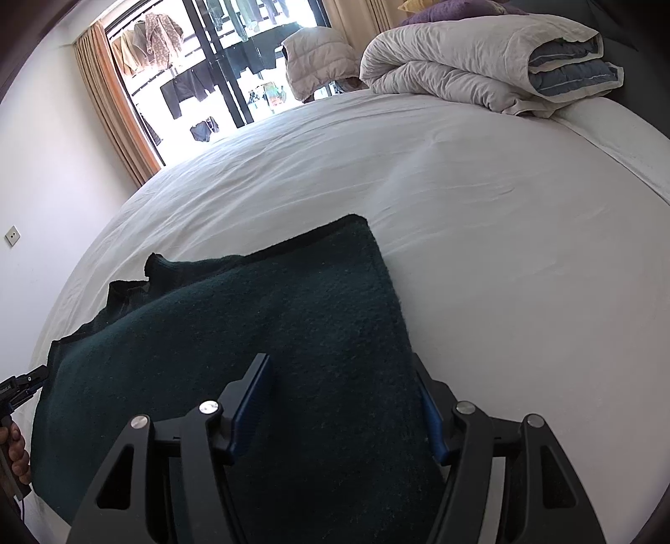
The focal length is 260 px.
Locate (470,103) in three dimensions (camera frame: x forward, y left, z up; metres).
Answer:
(0.480, -0.358, 0.499)

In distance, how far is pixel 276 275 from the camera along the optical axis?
168 mm

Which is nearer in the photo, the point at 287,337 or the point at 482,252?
the point at 287,337

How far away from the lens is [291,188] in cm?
30.1

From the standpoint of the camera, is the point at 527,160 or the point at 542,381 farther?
the point at 527,160

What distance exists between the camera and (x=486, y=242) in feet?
0.544

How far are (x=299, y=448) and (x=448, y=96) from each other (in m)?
0.855

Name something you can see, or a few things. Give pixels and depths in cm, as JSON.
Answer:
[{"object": "dark green garment", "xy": [251, 334], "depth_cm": 13.8}]

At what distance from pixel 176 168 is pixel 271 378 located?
43.41 inches

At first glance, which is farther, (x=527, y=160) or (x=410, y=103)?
(x=410, y=103)

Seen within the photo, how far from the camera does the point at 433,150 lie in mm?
296

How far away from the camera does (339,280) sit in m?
0.149

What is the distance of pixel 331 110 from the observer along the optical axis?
2.302 feet

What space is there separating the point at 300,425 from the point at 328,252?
0.362 ft

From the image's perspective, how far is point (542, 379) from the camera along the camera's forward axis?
9.4 cm

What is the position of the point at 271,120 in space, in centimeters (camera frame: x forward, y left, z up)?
(90.5, 28.3, 73.5)

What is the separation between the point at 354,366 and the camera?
0.112m

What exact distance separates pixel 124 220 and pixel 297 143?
55.5 centimetres
